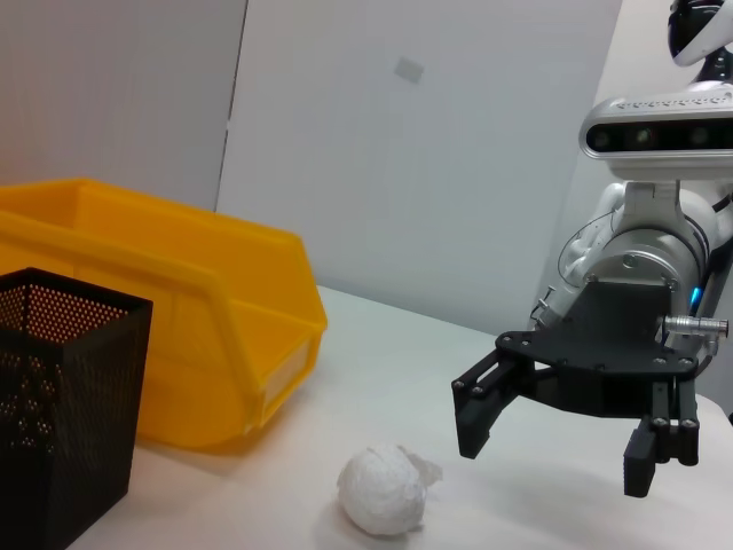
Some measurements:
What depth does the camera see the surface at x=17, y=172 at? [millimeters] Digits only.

526

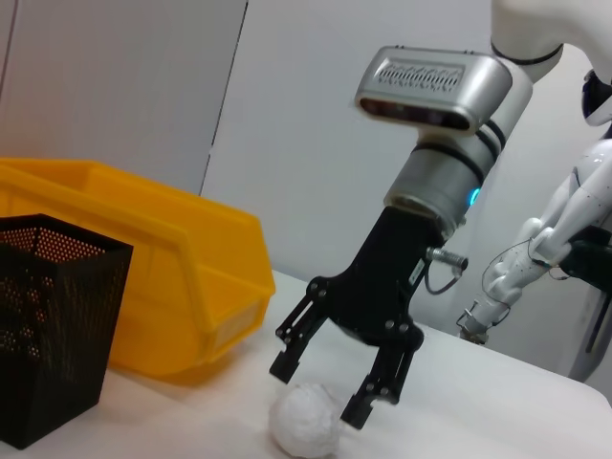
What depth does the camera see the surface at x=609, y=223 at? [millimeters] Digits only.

1901

